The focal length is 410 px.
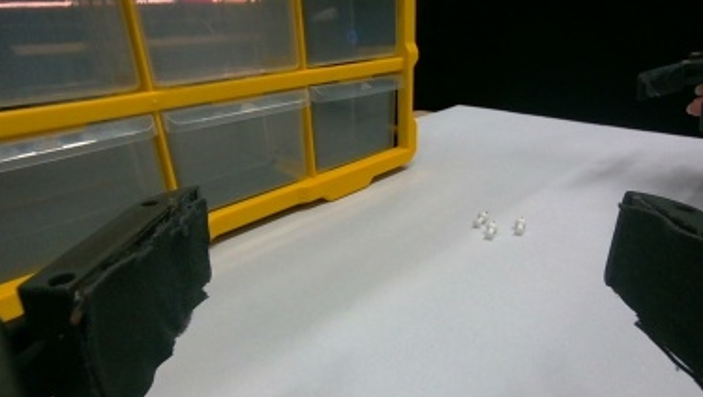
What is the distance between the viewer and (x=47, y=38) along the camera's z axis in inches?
8.87

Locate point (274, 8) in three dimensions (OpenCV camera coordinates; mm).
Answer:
(-58, -143, 305)

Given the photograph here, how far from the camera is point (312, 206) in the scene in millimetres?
374

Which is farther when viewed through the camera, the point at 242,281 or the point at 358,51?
the point at 358,51

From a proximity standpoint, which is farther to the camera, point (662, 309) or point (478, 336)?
point (478, 336)

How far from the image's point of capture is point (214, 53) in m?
0.285

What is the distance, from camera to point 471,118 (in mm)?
646

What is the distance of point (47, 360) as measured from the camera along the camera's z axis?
5.8 cm

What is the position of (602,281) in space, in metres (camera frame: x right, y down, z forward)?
(0.163, 0.054, 0.257)

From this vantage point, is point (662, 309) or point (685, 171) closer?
point (662, 309)

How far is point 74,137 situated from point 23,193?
1.66 inches

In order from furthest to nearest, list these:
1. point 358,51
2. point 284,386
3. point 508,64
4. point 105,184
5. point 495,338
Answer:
point 508,64 → point 358,51 → point 105,184 → point 495,338 → point 284,386

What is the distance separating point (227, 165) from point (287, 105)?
2.60 inches

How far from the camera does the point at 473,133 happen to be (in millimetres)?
572

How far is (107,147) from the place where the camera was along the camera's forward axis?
24.8 centimetres

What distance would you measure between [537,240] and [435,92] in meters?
0.555

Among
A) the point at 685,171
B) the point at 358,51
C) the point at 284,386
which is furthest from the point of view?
the point at 685,171

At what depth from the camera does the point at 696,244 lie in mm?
70

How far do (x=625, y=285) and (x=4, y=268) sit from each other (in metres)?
0.305

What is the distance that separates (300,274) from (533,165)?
301mm

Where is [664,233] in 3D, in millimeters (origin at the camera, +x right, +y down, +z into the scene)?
(61, 7, 76)

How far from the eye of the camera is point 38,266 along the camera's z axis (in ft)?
0.829

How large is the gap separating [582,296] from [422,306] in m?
0.099
